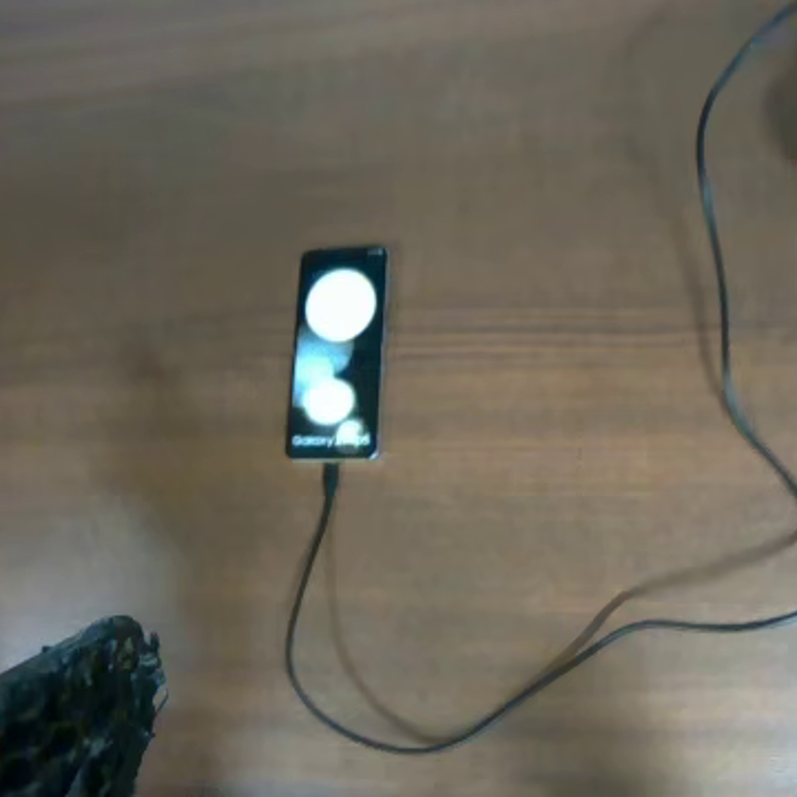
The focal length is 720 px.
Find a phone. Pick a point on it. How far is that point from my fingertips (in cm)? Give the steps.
Where the fingertips would meet: at (497, 660), depth: about 9.5 cm
Phone: at (339, 333), depth: about 54.0 cm
Forward = object depth - fingertip depth = 54.0 - 9.5 = 44.5 cm
Right of the fingertips: about -11.9 cm
Down from the fingertips: about -8.2 cm
Straight-line distance = sqrt(forward^2 + right^2 + down^2) = sqrt(44.5^2 + (-11.9)^2 + (-8.2)^2) = 46.8 cm
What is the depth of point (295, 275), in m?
0.568
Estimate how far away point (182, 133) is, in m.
0.622
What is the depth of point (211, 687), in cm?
50.2
